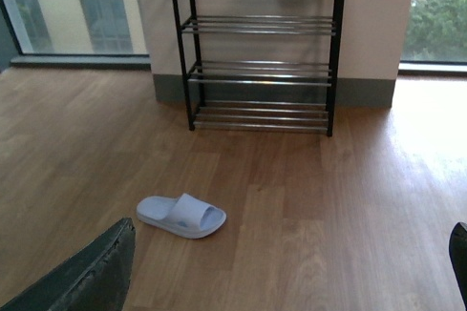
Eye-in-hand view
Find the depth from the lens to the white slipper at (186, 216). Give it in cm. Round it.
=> 84 cm
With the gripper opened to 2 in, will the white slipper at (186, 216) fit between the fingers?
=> no
